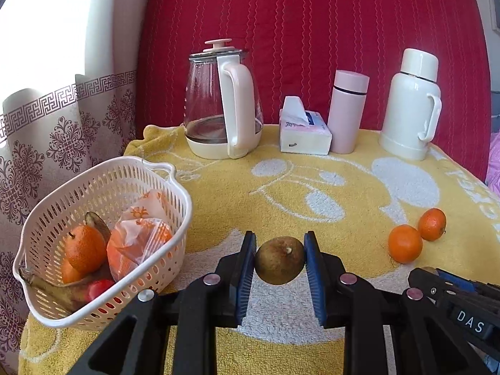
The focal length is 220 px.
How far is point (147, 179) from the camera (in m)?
0.200
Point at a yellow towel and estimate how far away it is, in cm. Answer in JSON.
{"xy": [279, 364], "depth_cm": 11.8}
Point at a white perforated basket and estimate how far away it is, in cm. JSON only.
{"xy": [106, 188], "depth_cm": 19.8}
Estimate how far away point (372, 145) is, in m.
0.478
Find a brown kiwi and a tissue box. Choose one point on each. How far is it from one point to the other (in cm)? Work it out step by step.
Brown kiwi: at (279, 259), depth ~ 10.0 cm
Tissue box: at (313, 136), depth ~ 39.1 cm
Difference across the image ~ 13.7 cm
Depth difference = 39.1 - 10.0 = 29.1 cm
Total distance = sqrt(difference across the image**2 + depth difference**2) = sqrt(13.7**2 + 29.1**2) = 32.2 cm
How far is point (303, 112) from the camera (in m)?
0.441
